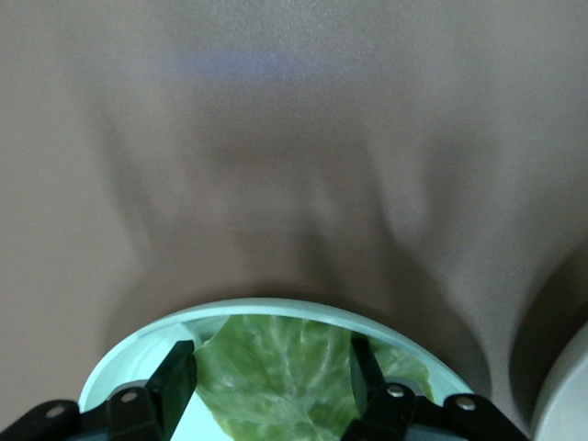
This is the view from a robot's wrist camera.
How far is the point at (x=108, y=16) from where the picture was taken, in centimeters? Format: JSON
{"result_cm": 12.1}
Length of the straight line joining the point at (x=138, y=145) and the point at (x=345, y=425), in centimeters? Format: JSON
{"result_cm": 14.2}
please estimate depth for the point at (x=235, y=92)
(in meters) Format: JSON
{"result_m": 0.126}
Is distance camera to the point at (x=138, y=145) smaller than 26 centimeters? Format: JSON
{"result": true}
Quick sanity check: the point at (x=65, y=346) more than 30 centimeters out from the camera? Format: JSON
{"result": false}
